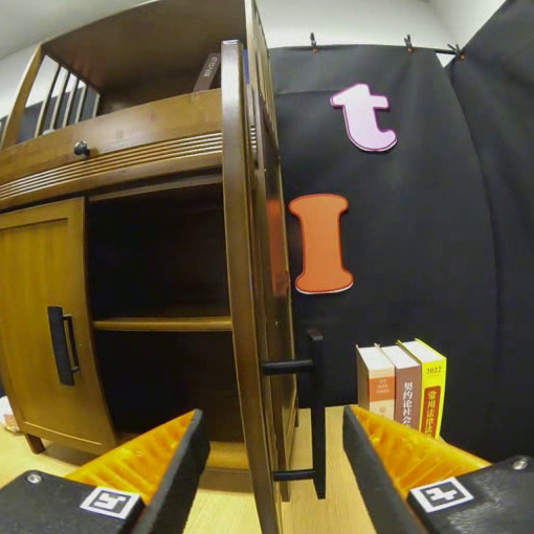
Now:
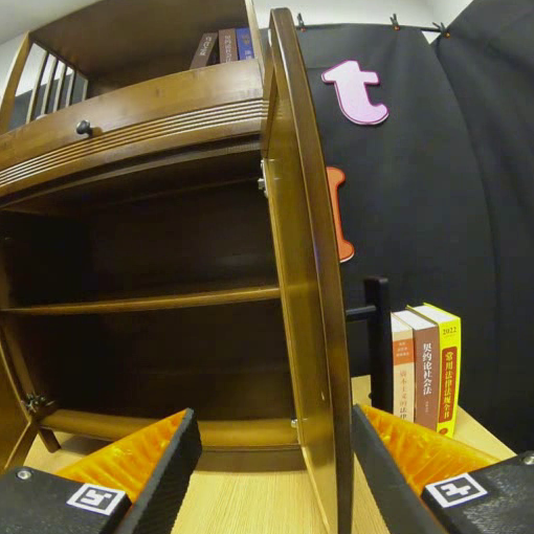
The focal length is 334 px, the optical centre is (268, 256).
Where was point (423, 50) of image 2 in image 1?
[436, 74]
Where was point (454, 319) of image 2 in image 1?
[440, 359]
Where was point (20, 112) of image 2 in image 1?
[30, 124]
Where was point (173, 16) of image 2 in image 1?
[183, 35]
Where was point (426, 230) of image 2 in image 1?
[428, 261]
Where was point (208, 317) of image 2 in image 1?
[201, 339]
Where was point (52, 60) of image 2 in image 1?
[64, 72]
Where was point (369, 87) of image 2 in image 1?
[378, 112]
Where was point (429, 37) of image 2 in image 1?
[444, 59]
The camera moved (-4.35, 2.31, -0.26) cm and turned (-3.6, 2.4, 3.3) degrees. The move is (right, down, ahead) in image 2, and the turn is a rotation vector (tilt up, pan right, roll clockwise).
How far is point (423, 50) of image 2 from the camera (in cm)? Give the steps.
Match in image 1: (436, 74)
Lens distortion: too large to triangulate
Estimated depth ≈ 94.7 cm
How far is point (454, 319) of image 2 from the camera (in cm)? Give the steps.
Match in image 1: (440, 359)
Lens distortion: too large to triangulate
Estimated depth ≈ 47.1 cm
